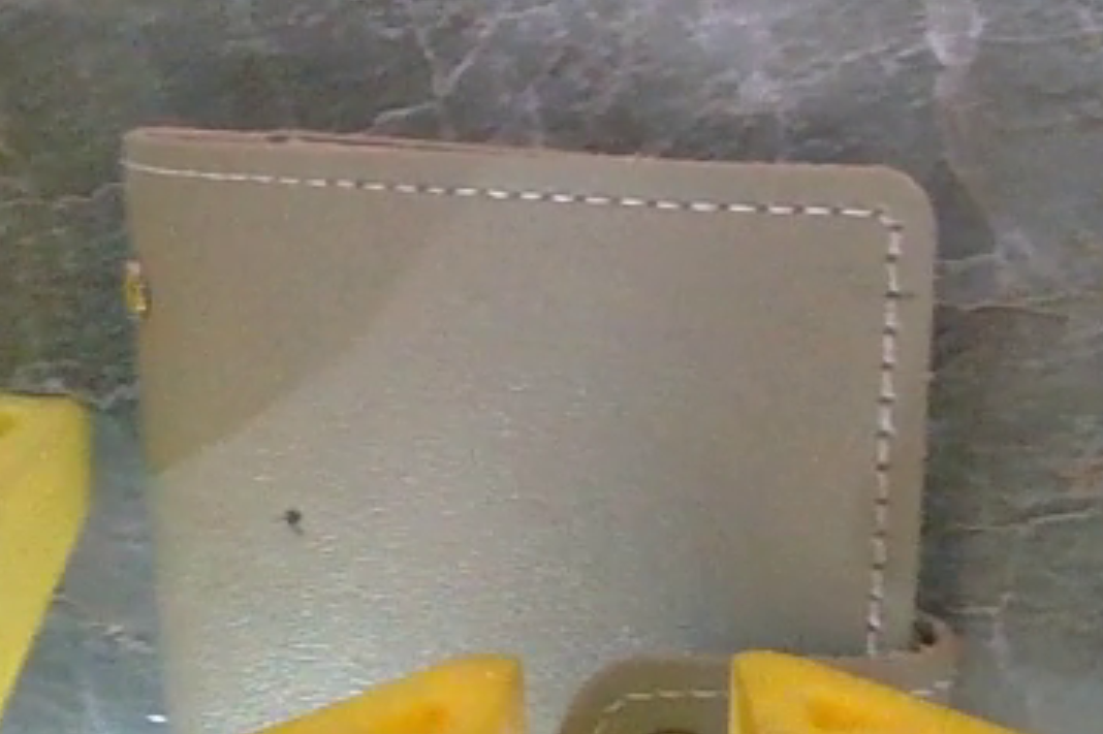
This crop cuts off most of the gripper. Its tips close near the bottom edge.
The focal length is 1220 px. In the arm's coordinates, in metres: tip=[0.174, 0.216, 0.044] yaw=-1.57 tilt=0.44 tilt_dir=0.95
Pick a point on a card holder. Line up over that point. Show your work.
Card holder: at (518, 388)
Where the gripper would land: (673, 641)
Gap right in the picture ≈ -0.015 m
Gap up in the picture ≈ 0.020 m
Picture right, in the arm's axes = (cos(yaw), sin(yaw)) = (cos(-1.57), sin(-1.57)) = (0.001, -1.000)
Picture up, in the arm's axes = (-sin(yaw), cos(yaw)) = (1.000, 0.001)
Move = gap right × picture right + gap up × picture up = -0.015 × (0.001, -1.000) + 0.020 × (1.000, 0.001) = (0.020, 0.015) m
Goal = tip + move = (0.174, 0.216) + (0.020, 0.015) = (0.194, 0.231) m
Length of the move = √(0.020² + 0.015²) = 0.025 m
Lined up already (within 0.02 m)? 0.025 ≥ 0.02, so no
